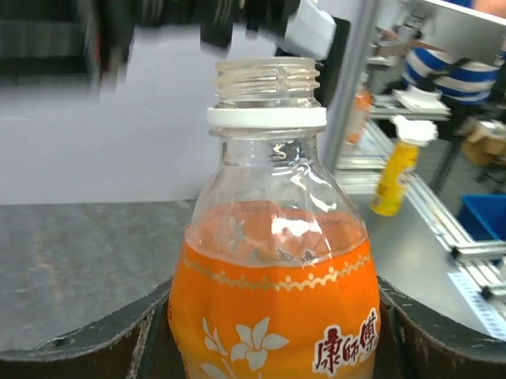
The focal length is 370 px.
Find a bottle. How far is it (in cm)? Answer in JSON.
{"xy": [273, 302], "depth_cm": 8.1}
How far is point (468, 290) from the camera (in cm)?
73.7
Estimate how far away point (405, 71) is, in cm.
146.7
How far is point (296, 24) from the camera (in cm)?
39.8
